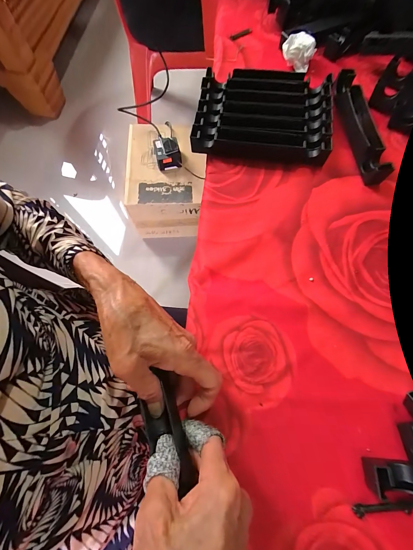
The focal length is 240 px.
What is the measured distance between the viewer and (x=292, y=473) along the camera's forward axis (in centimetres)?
23.2

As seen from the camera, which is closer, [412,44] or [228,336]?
[228,336]

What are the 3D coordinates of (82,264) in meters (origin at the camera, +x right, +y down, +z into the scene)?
(-0.115, -0.010, 0.228)

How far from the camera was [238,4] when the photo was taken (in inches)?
22.22

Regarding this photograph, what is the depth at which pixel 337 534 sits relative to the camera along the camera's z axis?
21.5 cm

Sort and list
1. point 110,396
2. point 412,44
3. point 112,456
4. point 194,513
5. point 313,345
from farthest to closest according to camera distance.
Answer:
point 412,44
point 313,345
point 110,396
point 112,456
point 194,513

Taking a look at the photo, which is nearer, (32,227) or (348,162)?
(32,227)

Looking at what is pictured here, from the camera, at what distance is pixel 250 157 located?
0.371 m

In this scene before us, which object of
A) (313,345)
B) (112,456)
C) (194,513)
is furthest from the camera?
(313,345)

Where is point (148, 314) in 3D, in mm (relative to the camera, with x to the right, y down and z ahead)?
(-50, 34, 209)

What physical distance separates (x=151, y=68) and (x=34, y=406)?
102.5 cm

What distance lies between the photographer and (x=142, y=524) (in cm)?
14.3

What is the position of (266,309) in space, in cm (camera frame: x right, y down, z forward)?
(7.0, 4.1, 28.8)

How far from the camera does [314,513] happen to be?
0.221m

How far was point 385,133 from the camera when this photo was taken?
0.391 meters

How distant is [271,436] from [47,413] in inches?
8.14

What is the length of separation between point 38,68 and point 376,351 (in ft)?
5.059

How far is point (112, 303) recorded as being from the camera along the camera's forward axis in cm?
20.4

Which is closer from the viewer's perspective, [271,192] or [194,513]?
[194,513]

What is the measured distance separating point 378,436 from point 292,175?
13.23 inches

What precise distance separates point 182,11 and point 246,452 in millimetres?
1036

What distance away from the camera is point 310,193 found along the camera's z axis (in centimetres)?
35.3

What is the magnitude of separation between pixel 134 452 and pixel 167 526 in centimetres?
13.2
